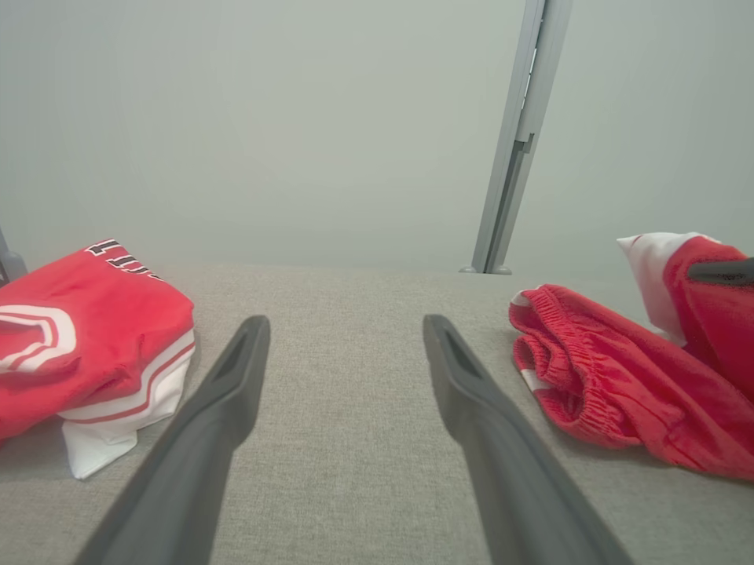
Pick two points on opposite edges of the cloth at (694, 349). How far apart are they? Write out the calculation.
Physical span ~ 13.2 cm
Endpoints: (668, 461), (719, 243)
Apparent span = sqrt((719 - 668)**2 + (461 - 243)**2) = 224 px
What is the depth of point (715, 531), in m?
0.192
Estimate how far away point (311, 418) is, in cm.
24.7
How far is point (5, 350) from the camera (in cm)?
23.5
